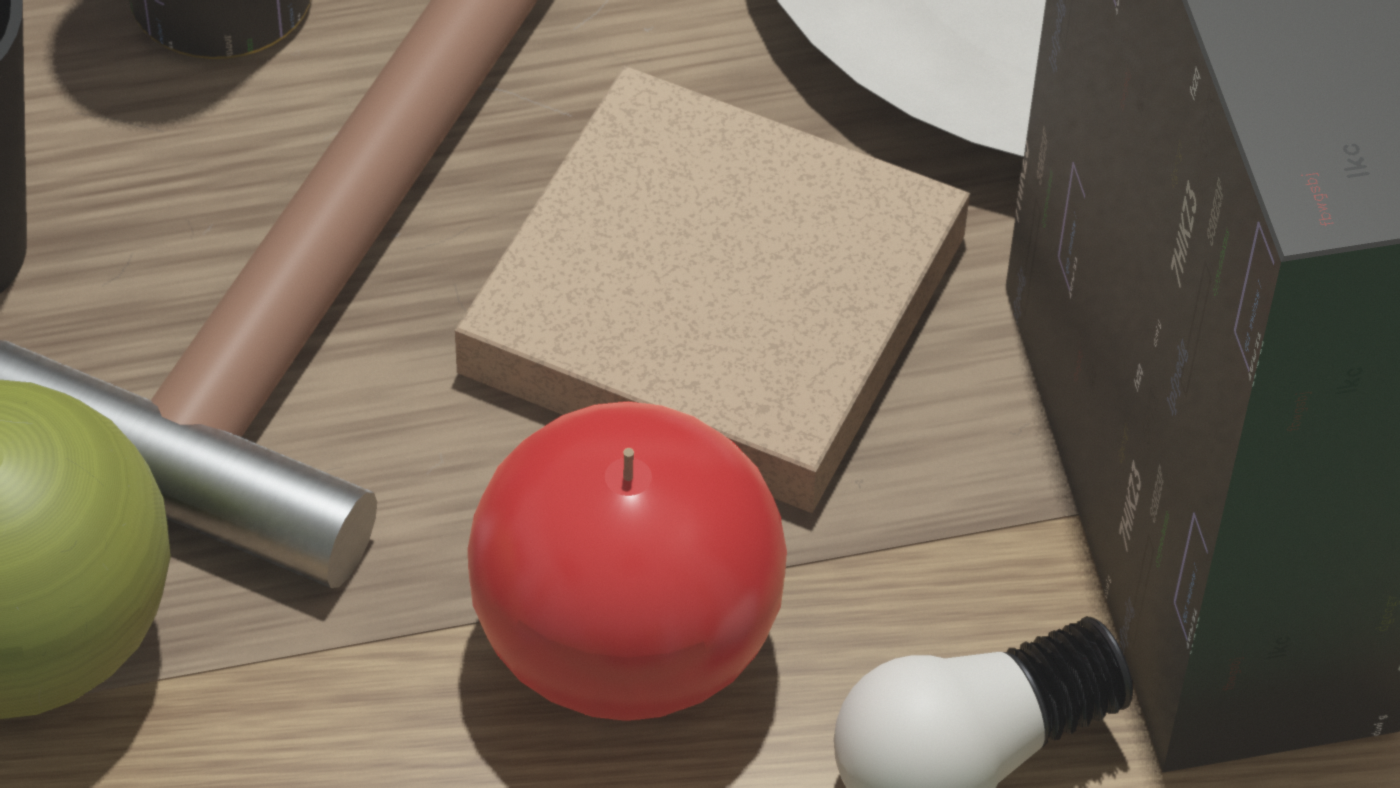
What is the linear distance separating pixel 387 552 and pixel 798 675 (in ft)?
0.37

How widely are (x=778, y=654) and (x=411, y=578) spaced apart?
0.319 feet

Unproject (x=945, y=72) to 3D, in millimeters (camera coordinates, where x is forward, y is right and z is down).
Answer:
(1092, 69, -91)

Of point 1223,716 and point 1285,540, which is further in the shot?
point 1223,716

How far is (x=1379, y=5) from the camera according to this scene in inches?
33.26

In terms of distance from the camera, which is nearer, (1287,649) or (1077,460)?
(1287,649)

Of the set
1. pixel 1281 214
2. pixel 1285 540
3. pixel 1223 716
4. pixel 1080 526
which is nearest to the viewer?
pixel 1281 214

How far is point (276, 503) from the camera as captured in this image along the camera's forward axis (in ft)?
3.22

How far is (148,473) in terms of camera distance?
3.130ft

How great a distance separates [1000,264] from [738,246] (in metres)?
0.08

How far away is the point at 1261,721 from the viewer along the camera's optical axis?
0.96m

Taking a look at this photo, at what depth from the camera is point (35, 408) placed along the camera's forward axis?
939 mm

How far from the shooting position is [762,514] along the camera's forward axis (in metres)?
0.94

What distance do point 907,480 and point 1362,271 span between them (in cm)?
23.2

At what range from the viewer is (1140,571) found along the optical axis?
0.96m

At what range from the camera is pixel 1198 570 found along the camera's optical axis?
35.64 inches

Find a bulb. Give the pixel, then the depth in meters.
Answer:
(977, 710), 0.935 meters

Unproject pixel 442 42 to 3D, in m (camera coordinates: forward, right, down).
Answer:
(1.076, -0.072, -0.098)
